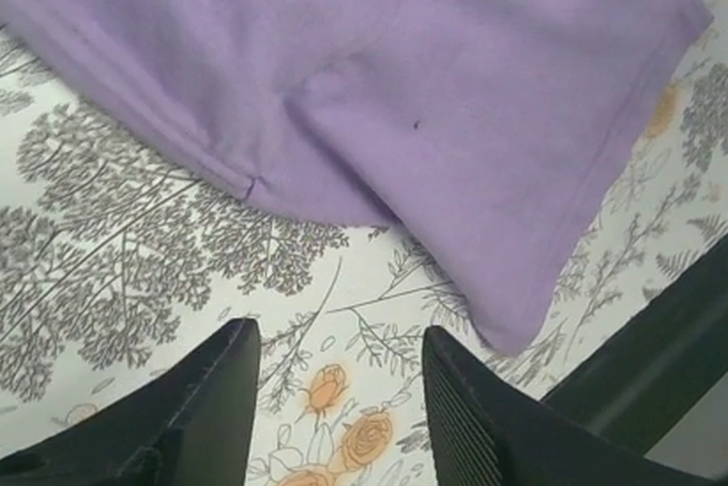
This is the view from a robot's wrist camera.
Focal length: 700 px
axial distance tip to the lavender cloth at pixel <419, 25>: 5 in
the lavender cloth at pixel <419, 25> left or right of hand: right
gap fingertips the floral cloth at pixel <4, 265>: 4 in
